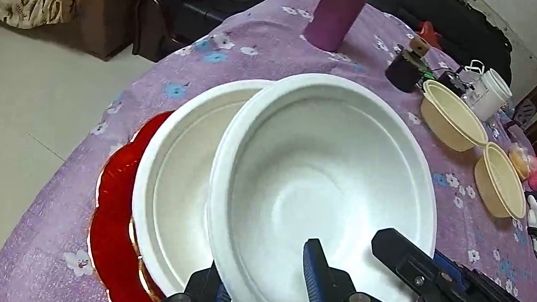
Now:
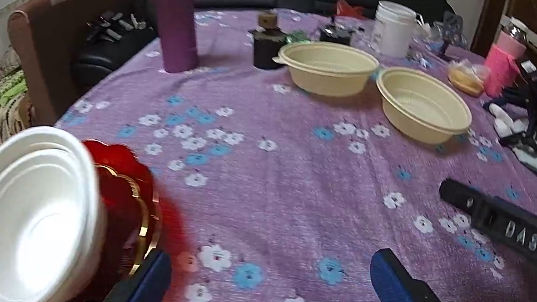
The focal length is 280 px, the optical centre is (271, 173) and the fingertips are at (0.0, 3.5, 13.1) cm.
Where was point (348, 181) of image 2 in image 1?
[452, 231]
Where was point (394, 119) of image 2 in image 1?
[483, 188]
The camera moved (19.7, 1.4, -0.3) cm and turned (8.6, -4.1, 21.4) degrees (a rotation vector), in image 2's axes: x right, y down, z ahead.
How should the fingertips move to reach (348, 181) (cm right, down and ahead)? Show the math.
Match in image 1: (452, 231)
Lens distortion: too large to triangulate
Estimated depth ≈ 28.0 cm
Right of the camera ≈ 7.9 cm
Down from the camera ≈ 0.8 cm
Offset = (right, down, depth) - fingertips = (7.9, 0.8, 28.0) - (0.0, 3.5, 13.1) = (7.9, -2.7, 14.9) cm
Would the fingertips close on that exact spot? no
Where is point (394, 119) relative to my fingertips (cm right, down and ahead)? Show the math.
Match in image 1: (483, 188)
Lens distortion: too large to triangulate
Estimated depth ≈ 32.4 cm
Right of the camera ≈ 15.5 cm
Down from the camera ≈ -6.9 cm
Offset = (right, down, depth) - fingertips = (15.5, -6.9, 32.4) - (0.0, 3.5, 13.1) = (15.5, -10.4, 19.3) cm
Would the fingertips close on that exact spot? no
